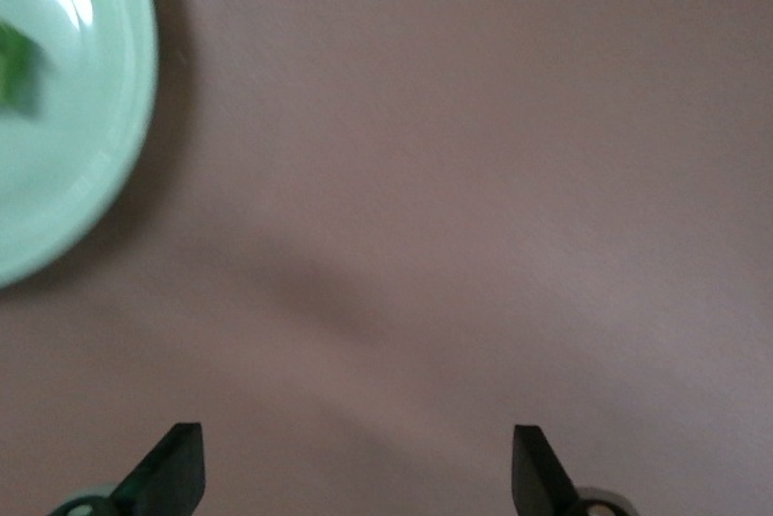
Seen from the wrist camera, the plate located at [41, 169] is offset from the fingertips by 13.9 cm to the left.
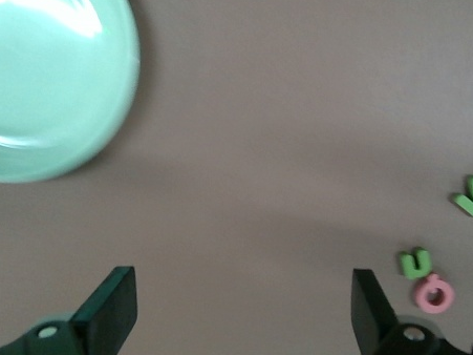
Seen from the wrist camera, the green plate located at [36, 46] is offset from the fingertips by 17.1 cm to the left.
